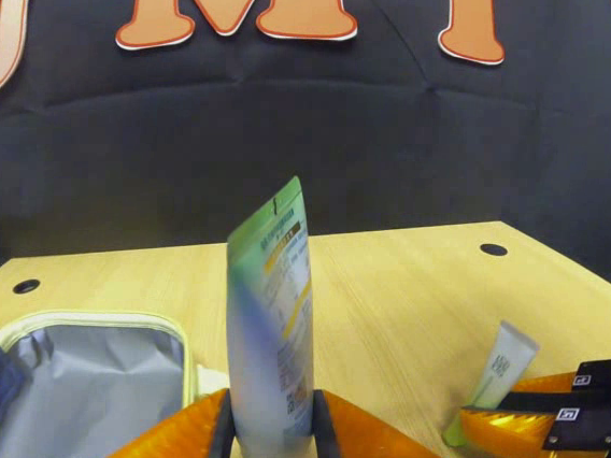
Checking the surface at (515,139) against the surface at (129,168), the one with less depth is the surface at (129,168).
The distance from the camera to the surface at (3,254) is 55.0 cm.
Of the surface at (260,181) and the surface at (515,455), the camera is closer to the surface at (515,455).
